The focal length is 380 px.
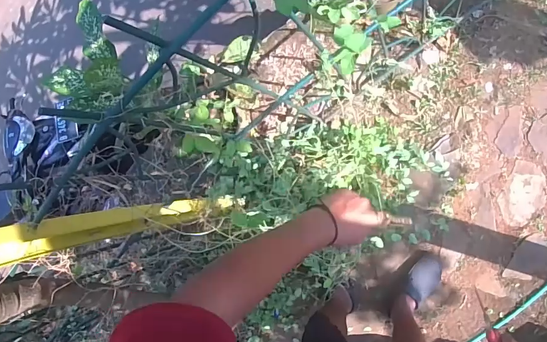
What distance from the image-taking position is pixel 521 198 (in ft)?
3.675

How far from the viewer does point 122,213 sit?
2.704 ft

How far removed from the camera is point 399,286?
1.242 meters

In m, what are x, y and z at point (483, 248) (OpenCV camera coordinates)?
(0.719, 0.245, 1.157)

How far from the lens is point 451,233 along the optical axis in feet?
3.925

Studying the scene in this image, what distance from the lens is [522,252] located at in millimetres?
1100

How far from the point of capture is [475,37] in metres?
1.138

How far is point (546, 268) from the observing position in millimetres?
1073

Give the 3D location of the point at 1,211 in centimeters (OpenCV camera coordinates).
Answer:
(-174.3, 13.5, 198.5)

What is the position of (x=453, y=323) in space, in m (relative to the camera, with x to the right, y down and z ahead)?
(0.649, 0.533, 1.186)

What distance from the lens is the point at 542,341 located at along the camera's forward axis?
1.041 m

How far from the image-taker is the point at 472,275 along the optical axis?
1169 mm

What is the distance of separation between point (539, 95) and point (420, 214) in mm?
617
